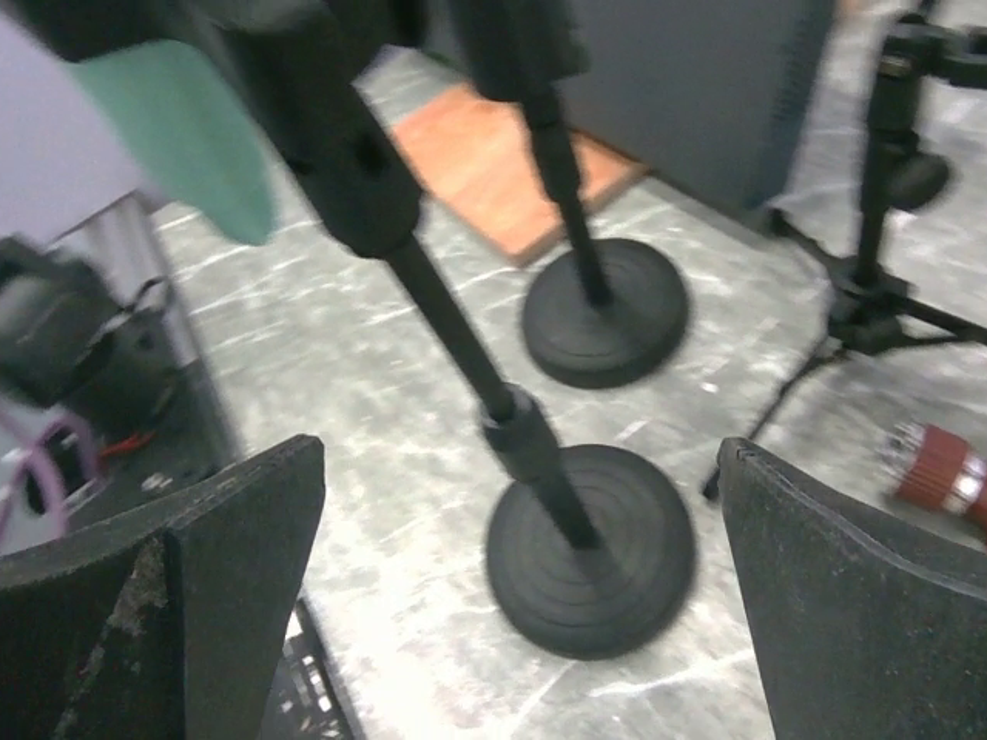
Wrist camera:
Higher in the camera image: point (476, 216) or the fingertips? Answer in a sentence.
In the camera image, point (476, 216) appears higher than the fingertips.
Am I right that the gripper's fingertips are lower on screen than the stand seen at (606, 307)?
Yes.
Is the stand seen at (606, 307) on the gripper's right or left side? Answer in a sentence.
With respect to the fingers, the stand seen at (606, 307) is located on the right.
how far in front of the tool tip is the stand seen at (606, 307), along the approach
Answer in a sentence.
Projected onto the approach axis, the distance from the fingertips to the stand seen at (606, 307) comes to 21.2 centimeters.
